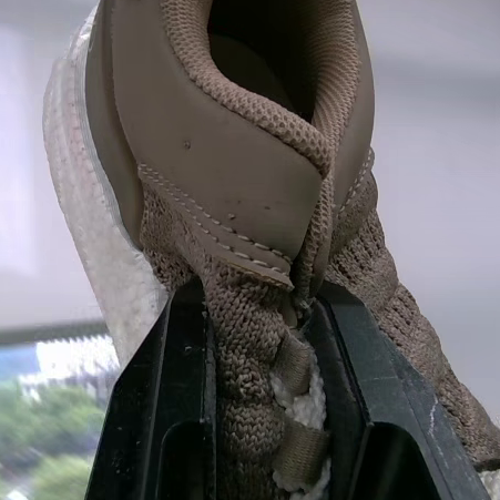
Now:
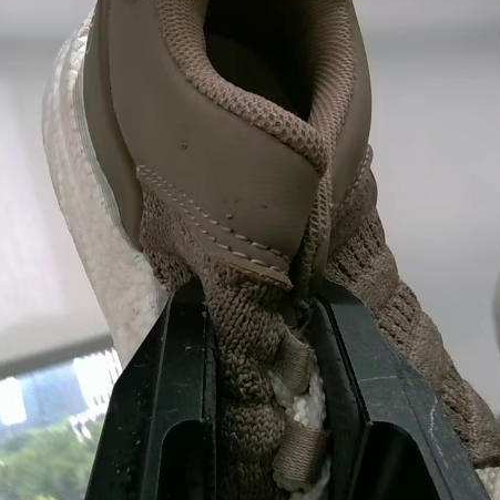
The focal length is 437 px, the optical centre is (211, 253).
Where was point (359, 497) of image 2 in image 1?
on the gripper
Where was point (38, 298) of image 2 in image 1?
[15, 251]
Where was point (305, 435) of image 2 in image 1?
moved
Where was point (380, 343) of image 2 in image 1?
on the gripper
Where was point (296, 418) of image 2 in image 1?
moved
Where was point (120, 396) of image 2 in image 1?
on the gripper
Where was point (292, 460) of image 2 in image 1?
moved
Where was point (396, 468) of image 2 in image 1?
on the gripper
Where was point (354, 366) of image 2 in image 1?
on the gripper
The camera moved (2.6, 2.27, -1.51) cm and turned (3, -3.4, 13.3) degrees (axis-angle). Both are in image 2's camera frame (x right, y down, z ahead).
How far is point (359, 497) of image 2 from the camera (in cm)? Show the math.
Match in image 1: it moves with the camera, so can't triangulate
Depth ≈ 6.5 cm
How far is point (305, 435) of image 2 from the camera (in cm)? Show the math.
Match in image 1: it moved, so can't triangulate
Depth ≈ 7.0 cm
